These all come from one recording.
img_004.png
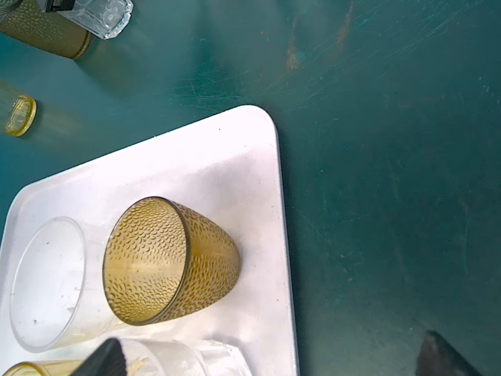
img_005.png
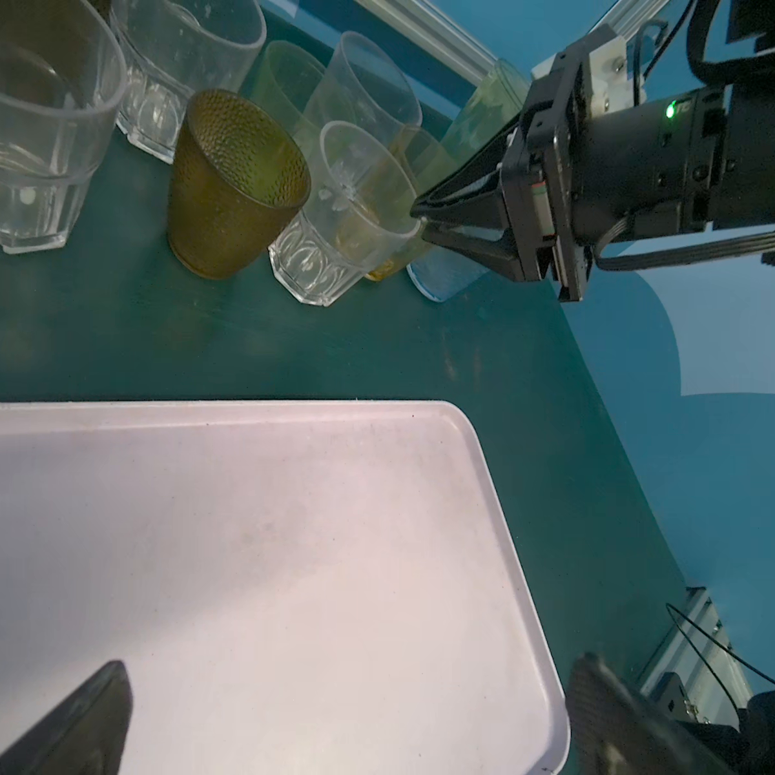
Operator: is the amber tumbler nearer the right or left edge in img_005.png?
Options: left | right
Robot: left
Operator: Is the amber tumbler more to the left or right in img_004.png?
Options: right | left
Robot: left
